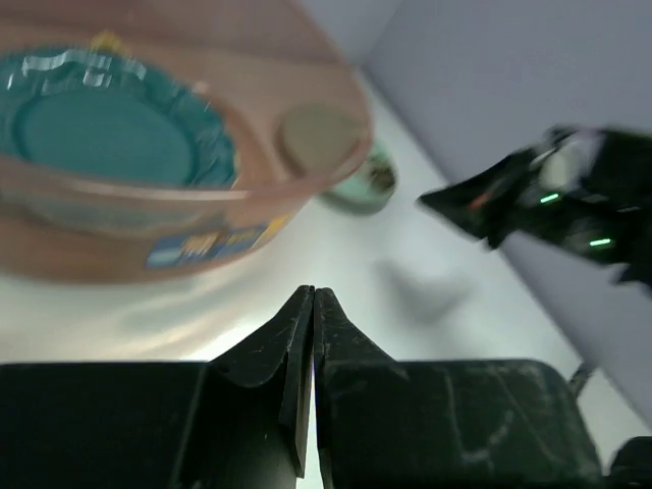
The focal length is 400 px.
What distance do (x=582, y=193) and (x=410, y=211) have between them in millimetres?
303

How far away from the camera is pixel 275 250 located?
17.98 inches

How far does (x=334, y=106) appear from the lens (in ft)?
1.475

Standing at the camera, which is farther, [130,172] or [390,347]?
[390,347]

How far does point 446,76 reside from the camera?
28.68 inches

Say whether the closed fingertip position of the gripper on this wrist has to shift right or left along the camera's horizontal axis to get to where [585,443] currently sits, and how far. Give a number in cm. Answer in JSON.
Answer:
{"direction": "right", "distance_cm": 2.6}

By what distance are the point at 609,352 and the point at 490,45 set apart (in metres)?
0.542

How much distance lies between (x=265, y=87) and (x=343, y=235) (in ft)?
0.738

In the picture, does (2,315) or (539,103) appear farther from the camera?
(539,103)

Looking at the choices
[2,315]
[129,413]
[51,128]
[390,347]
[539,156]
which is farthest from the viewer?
[390,347]

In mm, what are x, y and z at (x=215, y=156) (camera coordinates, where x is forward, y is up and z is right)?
(377, 89, -108)

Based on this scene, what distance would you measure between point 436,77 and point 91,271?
26.39 inches

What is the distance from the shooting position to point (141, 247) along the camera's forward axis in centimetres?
29.0

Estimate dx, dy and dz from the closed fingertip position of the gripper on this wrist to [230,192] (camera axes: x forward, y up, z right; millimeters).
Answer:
(106, 54, -57)

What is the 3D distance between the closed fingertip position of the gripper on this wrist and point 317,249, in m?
0.343

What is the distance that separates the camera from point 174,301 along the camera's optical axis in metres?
0.361

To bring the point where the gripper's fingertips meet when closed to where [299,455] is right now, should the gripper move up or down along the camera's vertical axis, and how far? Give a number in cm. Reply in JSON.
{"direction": "down", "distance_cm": 3.9}

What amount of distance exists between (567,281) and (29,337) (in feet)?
2.357

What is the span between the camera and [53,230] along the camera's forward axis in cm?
26.9

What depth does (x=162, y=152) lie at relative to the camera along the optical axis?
0.358 metres

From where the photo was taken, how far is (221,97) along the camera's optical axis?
21.78 inches

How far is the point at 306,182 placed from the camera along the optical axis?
0.302m

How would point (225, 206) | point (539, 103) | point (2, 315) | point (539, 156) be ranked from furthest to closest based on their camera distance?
point (539, 103) → point (539, 156) → point (2, 315) → point (225, 206)

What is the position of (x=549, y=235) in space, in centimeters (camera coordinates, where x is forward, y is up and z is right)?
(38.1, 1.4, 21.2)

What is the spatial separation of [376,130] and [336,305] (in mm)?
668

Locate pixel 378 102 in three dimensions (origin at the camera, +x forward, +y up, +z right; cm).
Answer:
(80.9, 30.1, 10.1)

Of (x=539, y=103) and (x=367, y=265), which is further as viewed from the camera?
(x=539, y=103)
